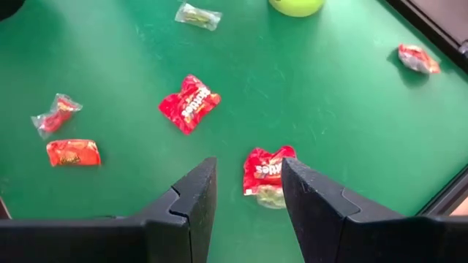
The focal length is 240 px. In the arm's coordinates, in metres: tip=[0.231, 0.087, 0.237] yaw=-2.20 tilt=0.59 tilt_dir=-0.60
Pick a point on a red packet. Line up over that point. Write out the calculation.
Red packet: pixel (69, 152)
Going straight down, the gripper lands at: (243, 181)
Error right in the image ≈ -0.254 m
Error up in the image ≈ 0.040 m
Image right, in the arm's axes = (cos(yaw), sin(yaw)) = (cos(-2.20), sin(-2.20)) = (-0.589, -0.808)
Image up, in the arm's axes = (-sin(yaw), cos(yaw)) = (0.808, -0.589)
Move = error right · image right + error up · image up = -0.254 · (-0.589, -0.808) + 0.040 · (0.808, -0.589) = (0.182, 0.182) m
Goal = tip + move = (0.231, 0.087) + (0.182, 0.182) = (0.413, 0.269) m
Distance to move = √(0.182² + 0.182²) = 0.257 m
Lined up to begin with (within 0.02 m)? 0.257 ≥ 0.02, so no
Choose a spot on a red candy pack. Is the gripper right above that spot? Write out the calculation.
Red candy pack: pixel (187, 105)
Going straight down, the gripper lands at: (243, 181)
Error right in the image ≈ -0.086 m
Error up in the image ≈ 0.114 m
Image right, in the arm's axes = (cos(yaw), sin(yaw)) = (cos(-2.20), sin(-2.20)) = (-0.589, -0.808)
Image up, in the arm's axes = (-sin(yaw), cos(yaw)) = (0.808, -0.589)
Move = error right · image right + error up · image up = -0.086 · (-0.589, -0.808) + 0.114 · (0.808, -0.589) = (0.143, 0.002) m
Goal = tip + move = (0.231, 0.087) + (0.143, 0.002) = (0.374, 0.089) m
Distance to move = √(0.143² + 0.002²) = 0.143 m
Lined up (within 0.02 m)? 0.143 ≥ 0.02, so no
